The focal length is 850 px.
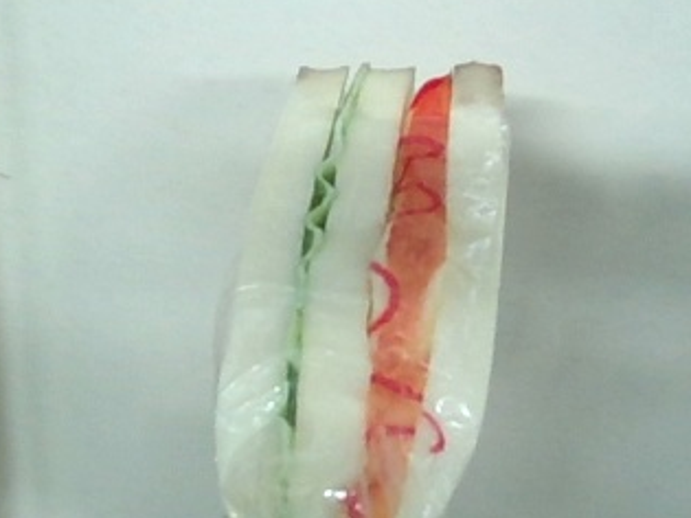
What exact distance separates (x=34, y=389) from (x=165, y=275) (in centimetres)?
6.0

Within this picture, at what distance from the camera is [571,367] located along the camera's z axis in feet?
0.827

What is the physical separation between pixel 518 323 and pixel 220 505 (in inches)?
4.57

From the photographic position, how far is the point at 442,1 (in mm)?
229

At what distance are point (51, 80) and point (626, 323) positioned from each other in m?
0.180

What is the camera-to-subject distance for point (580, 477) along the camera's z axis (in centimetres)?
26.2

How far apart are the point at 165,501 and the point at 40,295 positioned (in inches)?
3.09

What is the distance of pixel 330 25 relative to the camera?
0.234 metres

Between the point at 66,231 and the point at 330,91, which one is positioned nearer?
the point at 330,91

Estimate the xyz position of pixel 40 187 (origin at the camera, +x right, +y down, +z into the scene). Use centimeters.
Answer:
(-8.9, -2.1, 25.8)

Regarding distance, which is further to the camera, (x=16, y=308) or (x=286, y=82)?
(x=16, y=308)

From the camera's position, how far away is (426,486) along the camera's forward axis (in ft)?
0.415

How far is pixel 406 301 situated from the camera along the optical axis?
13.5cm

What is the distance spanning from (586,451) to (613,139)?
0.317 feet

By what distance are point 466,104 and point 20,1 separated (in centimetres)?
14.8

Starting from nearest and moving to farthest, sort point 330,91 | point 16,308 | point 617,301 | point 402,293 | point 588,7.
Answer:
point 402,293
point 330,91
point 588,7
point 617,301
point 16,308

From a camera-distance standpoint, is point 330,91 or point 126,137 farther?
point 126,137

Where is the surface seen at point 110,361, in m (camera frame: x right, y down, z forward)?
(-0.073, 0.032, 0.271)

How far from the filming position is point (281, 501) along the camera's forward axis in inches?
4.87

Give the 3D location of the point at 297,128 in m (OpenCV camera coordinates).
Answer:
(-0.008, -0.024, 0.157)

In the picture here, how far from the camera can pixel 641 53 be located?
22.6cm

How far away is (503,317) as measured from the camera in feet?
0.821

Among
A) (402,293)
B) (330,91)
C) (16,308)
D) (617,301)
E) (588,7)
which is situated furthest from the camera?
(16,308)
